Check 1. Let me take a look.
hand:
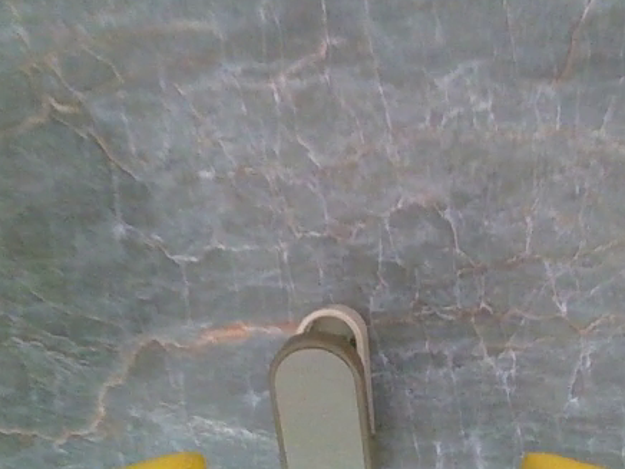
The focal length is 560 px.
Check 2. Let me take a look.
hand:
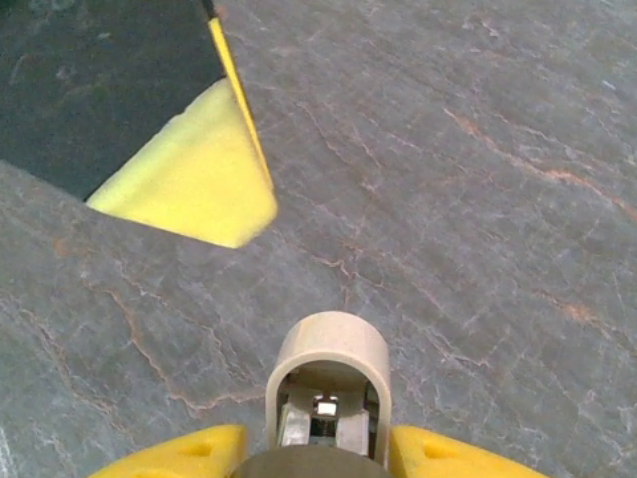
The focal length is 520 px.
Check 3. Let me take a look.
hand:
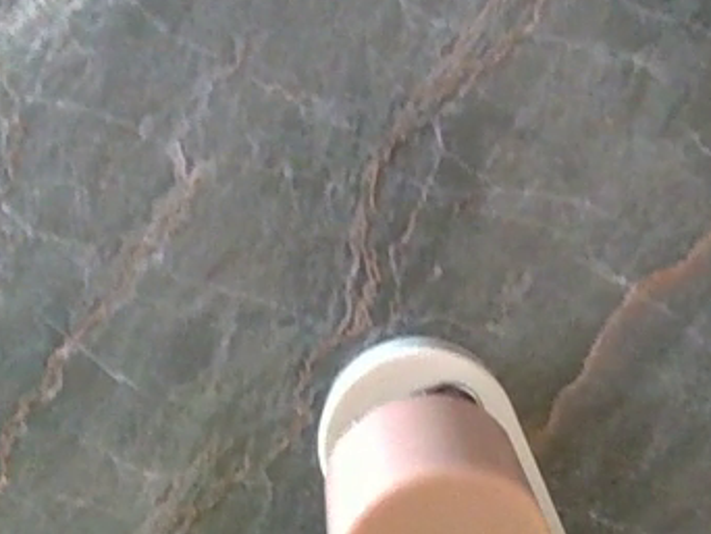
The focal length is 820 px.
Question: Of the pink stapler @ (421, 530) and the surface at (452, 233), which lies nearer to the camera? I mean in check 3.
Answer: The pink stapler @ (421, 530).

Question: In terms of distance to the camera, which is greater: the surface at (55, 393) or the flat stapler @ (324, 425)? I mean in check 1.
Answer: The surface at (55, 393), I'd say.

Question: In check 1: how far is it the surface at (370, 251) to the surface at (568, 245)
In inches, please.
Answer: Just about 2.6 in.

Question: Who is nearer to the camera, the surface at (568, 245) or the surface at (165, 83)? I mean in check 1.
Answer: The surface at (568, 245) is closest.

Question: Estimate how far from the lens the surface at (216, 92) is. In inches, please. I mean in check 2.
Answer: Looks like 3.9 in.

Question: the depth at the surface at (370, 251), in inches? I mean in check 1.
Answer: Depth: 7.5 in.

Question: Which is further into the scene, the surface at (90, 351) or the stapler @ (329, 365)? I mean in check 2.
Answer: It would be the surface at (90, 351).

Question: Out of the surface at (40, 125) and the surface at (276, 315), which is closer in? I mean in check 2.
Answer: Going with the surface at (40, 125).

